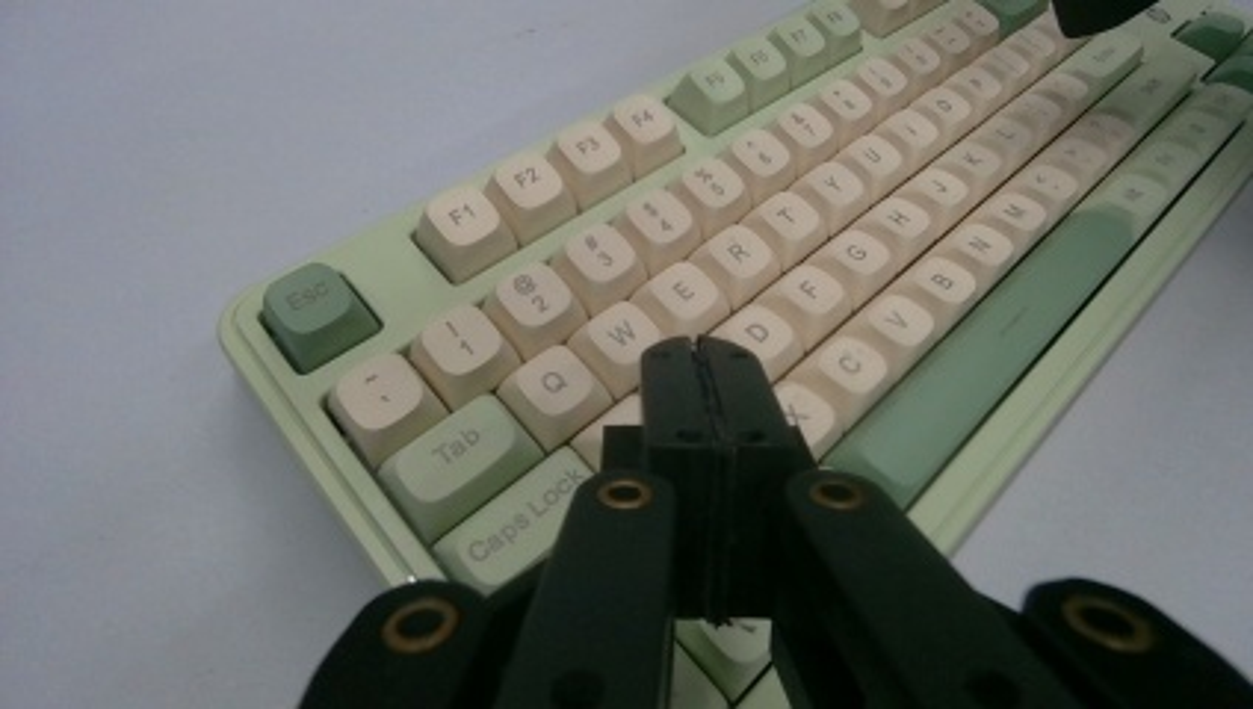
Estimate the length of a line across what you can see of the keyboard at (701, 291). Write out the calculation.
True span ≈ 25.4 cm
Edges: (220, 338), (1193, 244)
Span in pixels = √((1193 − 220)² + (338 − 244)²) = 978 px
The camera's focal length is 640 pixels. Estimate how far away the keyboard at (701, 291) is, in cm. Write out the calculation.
Depth = focal length × true span / span in pixels = 640 × 25.4 / 978 = 16.6 cm
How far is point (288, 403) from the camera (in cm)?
13.1
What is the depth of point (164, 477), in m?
0.15
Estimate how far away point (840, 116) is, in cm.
18.4
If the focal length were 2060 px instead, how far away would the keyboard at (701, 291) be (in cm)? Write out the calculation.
Depth = focal length × true span / span in pixels = 2060 × 25.4 / 978 = 53.5 cm
